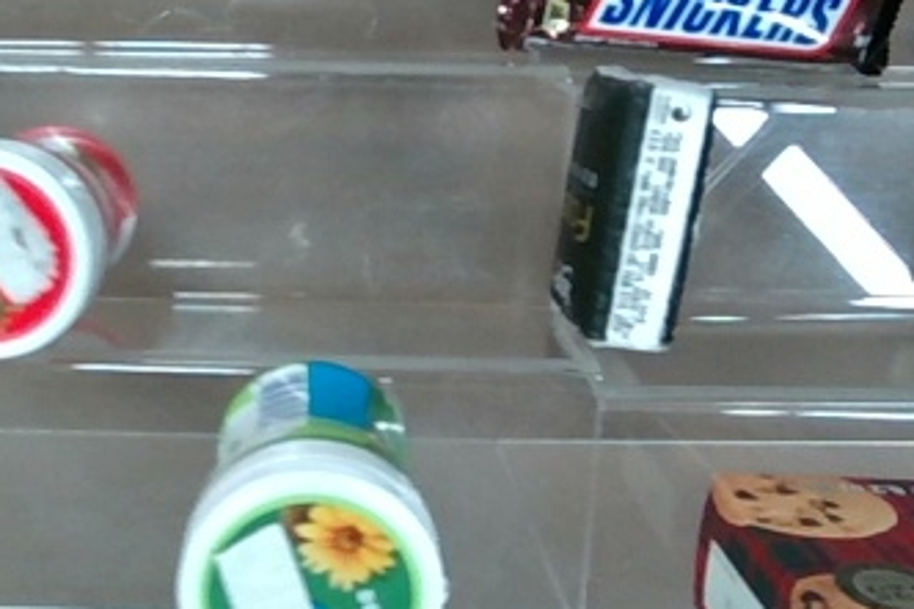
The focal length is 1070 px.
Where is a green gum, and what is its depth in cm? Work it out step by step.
Location: (312, 571)
Edges: (174, 581), (424, 505)
Size in pixels = sqrt((424 - 174)**2 + (581 - 505)**2) = 261 px
Actual size ~ 5.3 cm
Depth = focal length * actual size / size in pixels = 1070 * 5.3 / 261 = 21.7 cm
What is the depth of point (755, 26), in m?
0.370
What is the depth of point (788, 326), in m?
0.423
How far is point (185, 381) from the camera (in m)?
0.419
